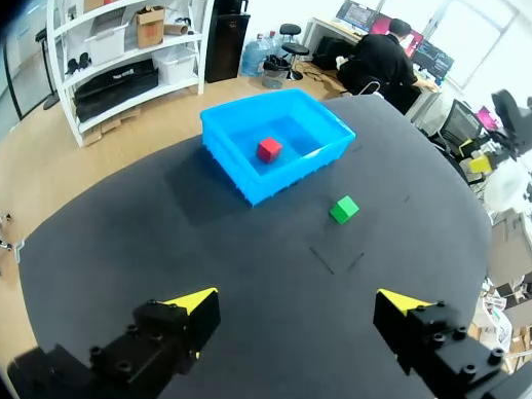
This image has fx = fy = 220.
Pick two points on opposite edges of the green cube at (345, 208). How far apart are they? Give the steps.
Actual size ≈ 4.0 cm
Endpoints: (335, 219), (352, 202)
Apparent size = √((352 - 335)² + (219 - 202)²) = 24 px
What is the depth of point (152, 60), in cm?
110.4
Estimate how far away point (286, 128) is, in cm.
42.7
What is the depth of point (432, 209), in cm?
45.9
